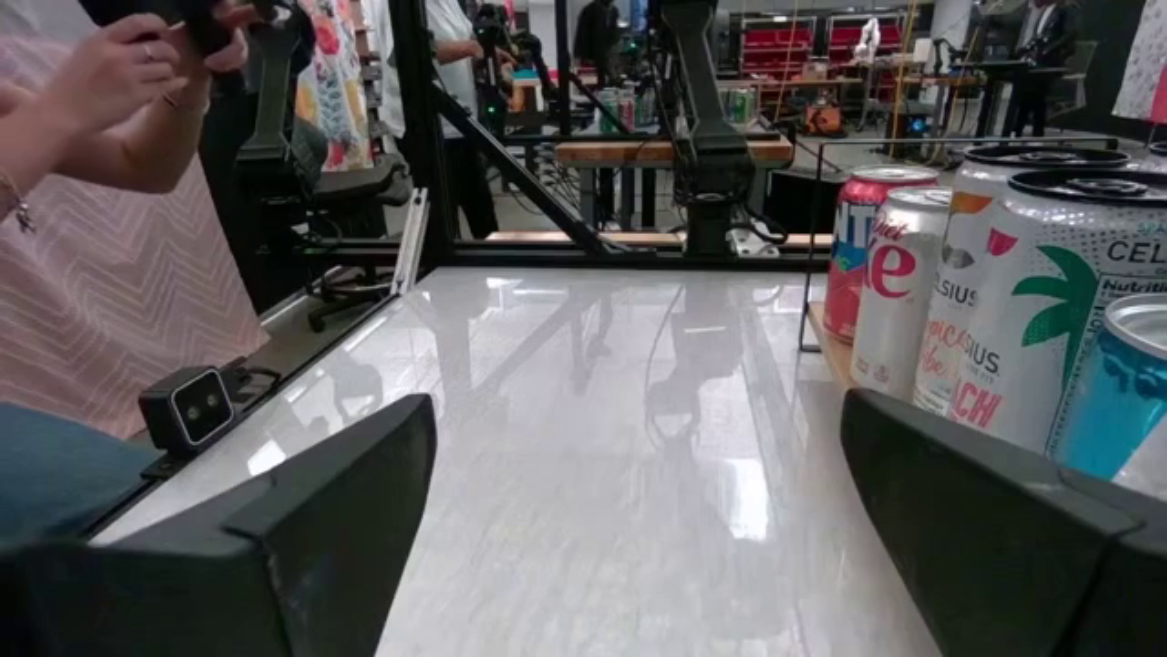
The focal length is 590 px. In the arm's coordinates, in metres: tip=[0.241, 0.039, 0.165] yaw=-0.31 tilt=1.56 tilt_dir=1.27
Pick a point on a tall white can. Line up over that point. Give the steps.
Tall white can: pixel (1080, 221)
Going straight down, the gripper lands: below the image
Offset right in the image ≈ 0.132 m
Offset up in the image ≈ 0.073 m
Image right, in the arm's axes = (cos(yaw), sin(yaw)) = (cos(-0.31), sin(-0.31)) = (0.952, -0.305)
Image up, in the arm's axes = (-sin(yaw), cos(yaw)) = (0.305, 0.952)
Move = offset right * image right + offset up * image up = 0.132 * (0.952, -0.305) + 0.073 * (0.305, 0.952) = (0.148, 0.029) m
Target = tip + move = (0.241, 0.039) + (0.148, 0.029) = (0.389, 0.068) m
Length of the move = sqrt(0.148^2 + 0.029^2) = 0.151 m
Lined up before moving (within 0.02 m)? 0.151 >= 0.02, so no
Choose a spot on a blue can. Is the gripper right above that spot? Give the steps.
Blue can: pixel (1116, 400)
Going straight down, the gripper lands: below the image
Offset right in the image ≈ 0.116 m
Offset up in the image ≈ 0.029 m
Image right, in the arm's axes = (cos(yaw), sin(yaw)) = (cos(-0.31), sin(-0.31)) = (0.952, -0.305)
Image up, in the arm's axes = (-sin(yaw), cos(yaw)) = (0.305, 0.952)
Move = offset right * image right + offset up * image up = 0.116 * (0.952, -0.305) + 0.029 * (0.305, 0.952) = (0.119, -0.008) m
Target = tip + move = (0.241, 0.039) + (0.119, -0.008) = (0.360, 0.031) m
Length of the move = sqrt(0.119^2 + (-0.008)^2) = 0.119 m
Lined up (within 0.02 m)? 0.119 >= 0.02, so no
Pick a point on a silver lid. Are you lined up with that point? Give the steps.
Silver lid: pixel (1136, 312)
Going straight down, the gripper lands: below the image
Offset right in the image ≈ 0.131 m
Offset up in the image ≈ 0.046 m
Image right, in the arm's axes = (cos(yaw), sin(yaw)) = (cos(-0.31), sin(-0.31)) = (0.952, -0.305)
Image up, in the arm's axes = (-sin(yaw), cos(yaw)) = (0.305, 0.952)
Move = offset right * image right + offset up * image up = 0.131 * (0.952, -0.305) + 0.046 * (0.305, 0.952) = (0.139, 0.004) m
Target = tip + move = (0.241, 0.039) + (0.139, 0.004) = (0.380, 0.043) m
Length of the move = sqrt(0.139^2 + 0.004^2) = 0.139 m
Lined up (within 0.02 m)? 0.139 >= 0.02, so no
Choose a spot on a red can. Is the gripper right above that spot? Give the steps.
Red can: pixel (872, 181)
Going straight down, the gripper lands: below the image
Offset right in the image ≈ 0.184 m
Offset up in the image ≈ 0.312 m
Image right, in the arm's axes = (cos(yaw), sin(yaw)) = (cos(-0.31), sin(-0.31)) = (0.952, -0.305)
Image up, in the arm's axes = (-sin(yaw), cos(yaw)) = (0.305, 0.952)
Move = offset right * image right + offset up * image up = 0.184 * (0.952, -0.305) + 0.312 * (0.305, 0.952) = (0.270, 0.241) m
Target = tip + move = (0.241, 0.039) + (0.270, 0.241) = (0.511, 0.280) m
Length of the move = sqrt(0.270^2 + 0.241^2) = 0.362 m
Lined up (within 0.02 m)? 0.362 >= 0.02, so no
